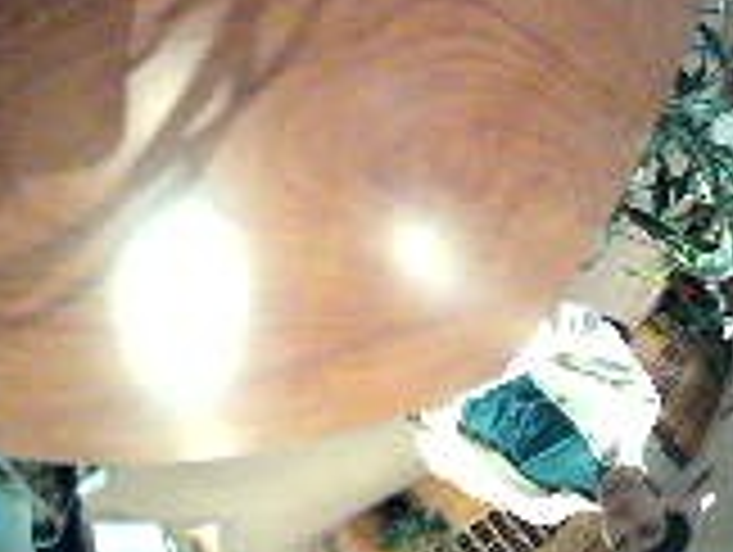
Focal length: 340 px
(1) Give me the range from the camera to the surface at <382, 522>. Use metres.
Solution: 3.811 m
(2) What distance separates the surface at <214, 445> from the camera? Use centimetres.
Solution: 18.6 cm
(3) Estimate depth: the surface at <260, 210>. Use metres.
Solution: 0.109 m
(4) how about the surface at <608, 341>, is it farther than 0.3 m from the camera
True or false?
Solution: true
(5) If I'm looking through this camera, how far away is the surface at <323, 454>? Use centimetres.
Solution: 211.4 cm
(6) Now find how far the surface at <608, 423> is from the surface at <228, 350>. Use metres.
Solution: 0.797 m
